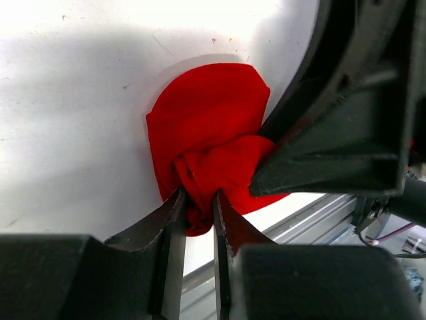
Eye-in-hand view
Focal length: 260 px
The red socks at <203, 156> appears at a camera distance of 5.7 inches.
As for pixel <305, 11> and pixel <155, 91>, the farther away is pixel <305, 11>.
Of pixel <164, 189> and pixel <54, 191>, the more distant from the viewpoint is pixel <164, 189>.
